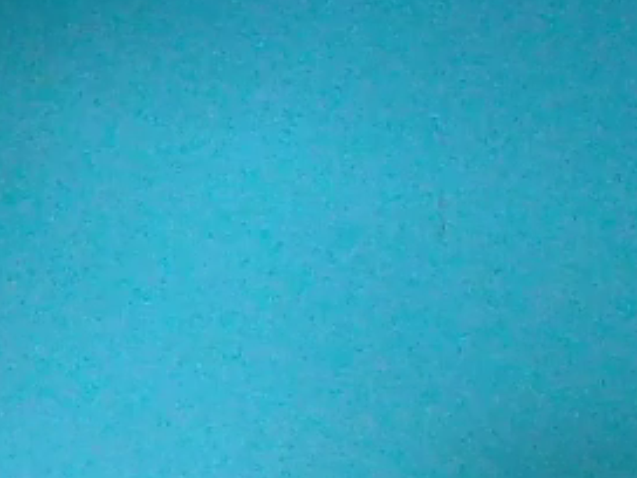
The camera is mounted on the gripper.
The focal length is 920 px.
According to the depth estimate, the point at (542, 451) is 4 inches from the camera.
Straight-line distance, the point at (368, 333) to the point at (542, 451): 1 inch.
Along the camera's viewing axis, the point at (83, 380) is 5 inches out.
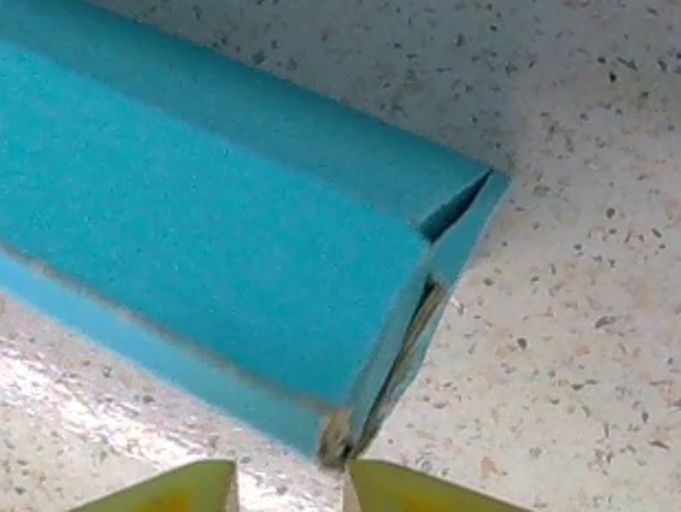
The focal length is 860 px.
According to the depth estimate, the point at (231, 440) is 10 inches from the camera.
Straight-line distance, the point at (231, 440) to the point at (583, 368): 4 inches.
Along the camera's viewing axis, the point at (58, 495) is 10 inches out.
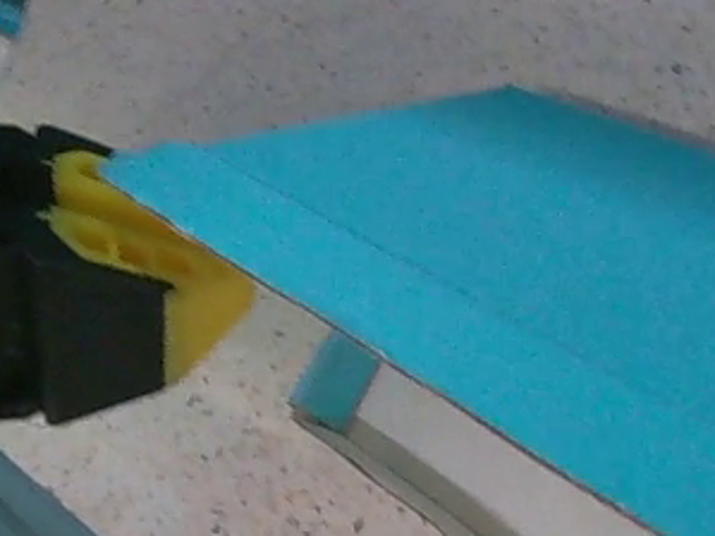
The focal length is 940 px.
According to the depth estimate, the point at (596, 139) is 12 inches from the camera.
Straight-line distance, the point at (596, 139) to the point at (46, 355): 7 inches.
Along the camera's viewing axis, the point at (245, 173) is 10 inches out.
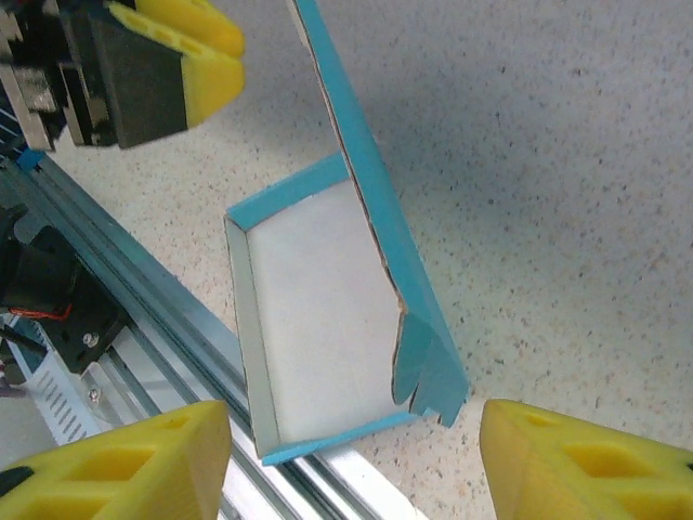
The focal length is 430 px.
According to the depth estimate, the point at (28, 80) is 7 inches from the camera.
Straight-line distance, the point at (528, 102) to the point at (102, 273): 17 inches.
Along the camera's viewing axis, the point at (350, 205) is 13 inches out.
